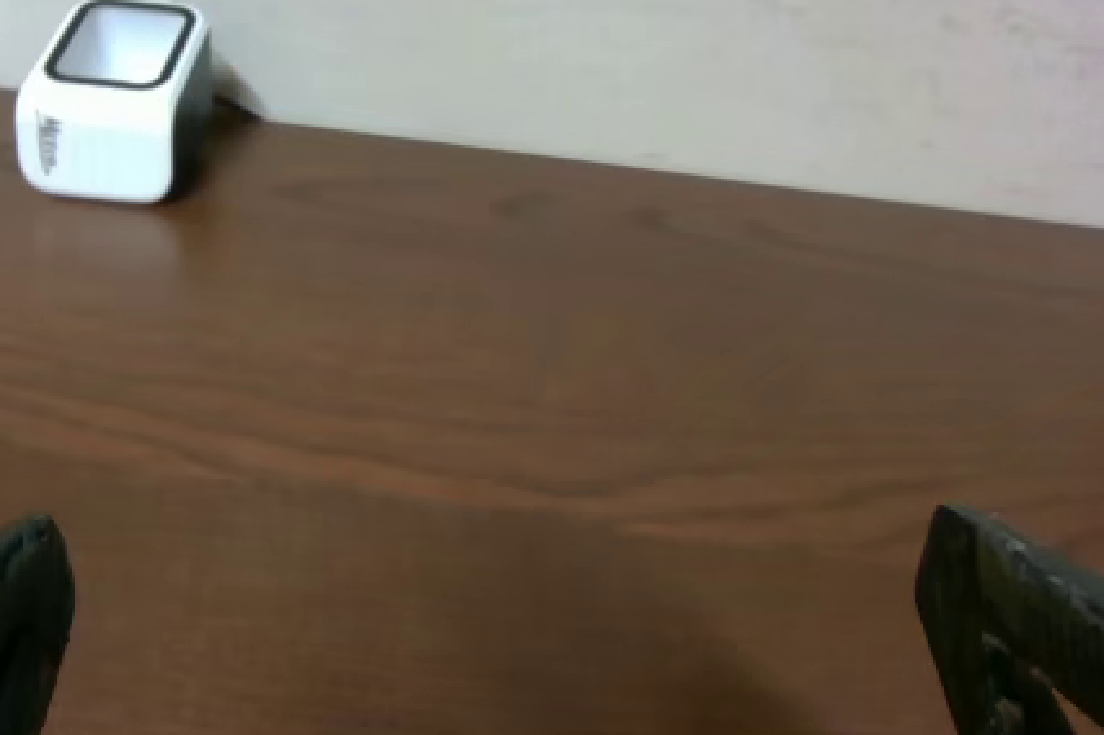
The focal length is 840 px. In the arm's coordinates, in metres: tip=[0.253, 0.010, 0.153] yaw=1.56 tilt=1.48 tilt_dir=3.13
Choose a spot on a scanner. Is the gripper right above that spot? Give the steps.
Scanner: at (115, 97)
Going straight down, the gripper lands: below the picture
Error right in the picture: about -0.196 m
Error up in the picture: about 0.375 m
Picture right, in the arm's axes = (cos(yaw), sin(yaw)) = (cos(1.56), sin(1.56)) = (0.011, 1.000)
Picture up, in the arm's axes = (-sin(yaw), cos(yaw)) = (-1.000, 0.011)
Move = error right * picture right + error up * picture up = -0.196 * (0.011, 1.000) + 0.375 * (-1.000, 0.011) = (-0.377, -0.192) m
New position = tip + move = (0.253, 0.010) + (-0.377, -0.192) = (-0.124, -0.182) m
Length of the move = sqrt((-0.377)^2 + (-0.192)^2) = 0.423 m
Lined up (within 0.02 m)? 0.423 >= 0.02, so no
